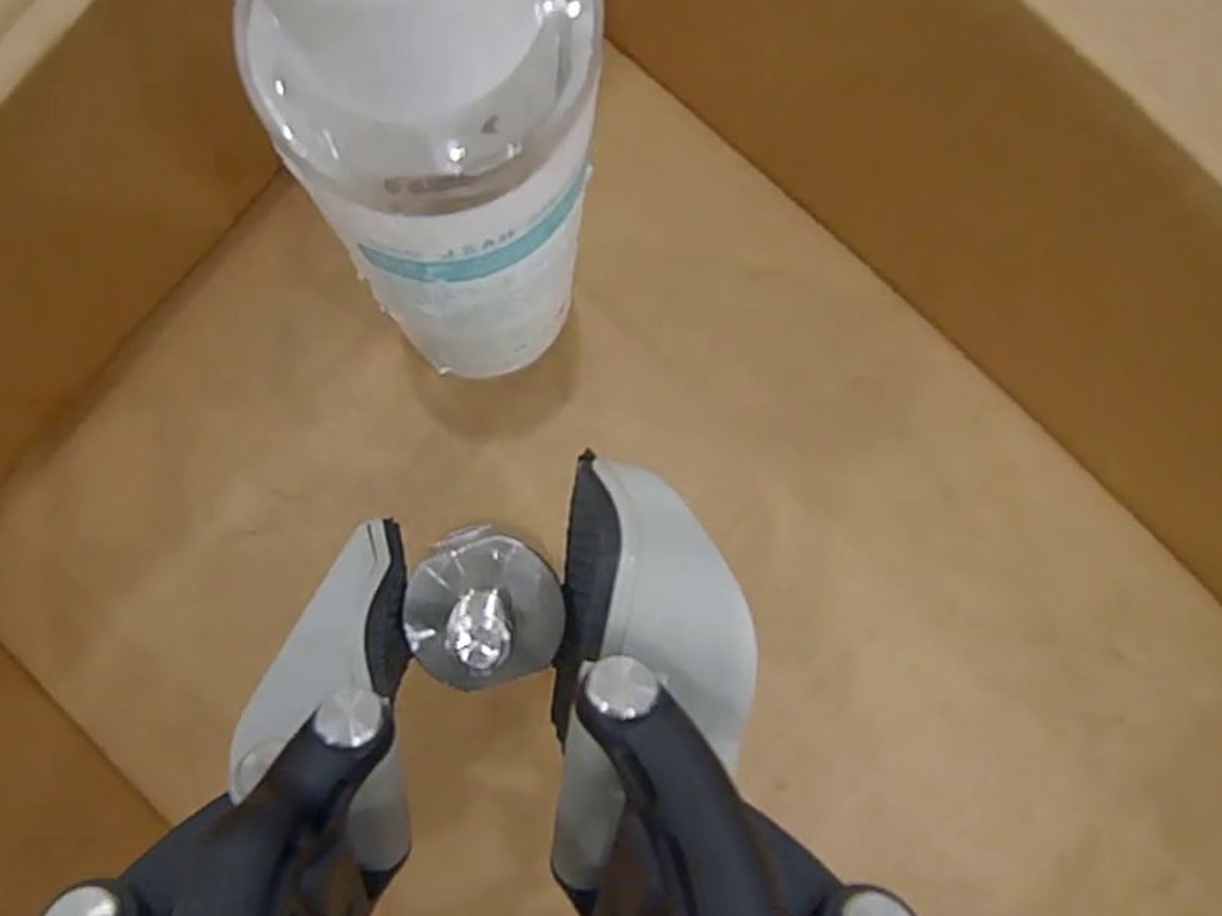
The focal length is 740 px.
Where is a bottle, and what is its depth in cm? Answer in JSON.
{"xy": [417, 0], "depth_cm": 5.9}
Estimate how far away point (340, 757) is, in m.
0.084
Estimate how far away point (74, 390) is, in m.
0.173
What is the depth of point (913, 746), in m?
0.159
